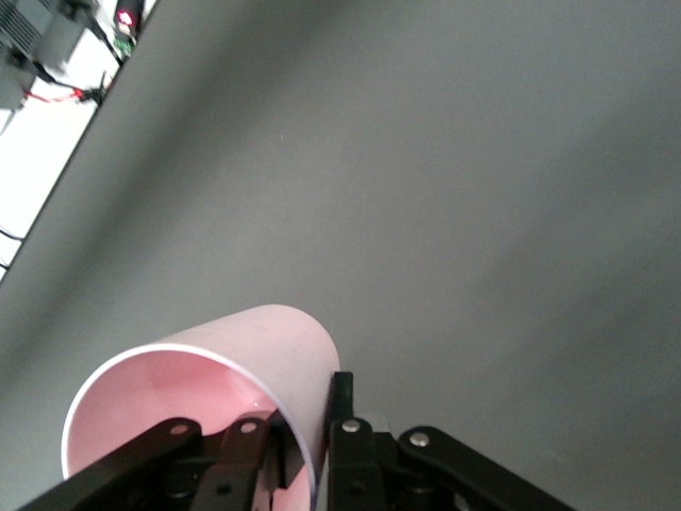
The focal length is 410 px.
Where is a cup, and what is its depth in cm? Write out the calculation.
Position in the image: (265, 358)
Endpoints: (87, 378), (325, 414)
Size in pixels = √((325 − 87)² + (414 − 378)²) = 241 px
Actual size ≈ 7.9 cm
Distance = focal length × actual size ÷ size in pixels = 410 × 7.9 ÷ 241 = 13.4 cm
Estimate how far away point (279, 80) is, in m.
0.54
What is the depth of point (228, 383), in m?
0.20
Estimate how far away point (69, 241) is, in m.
0.69
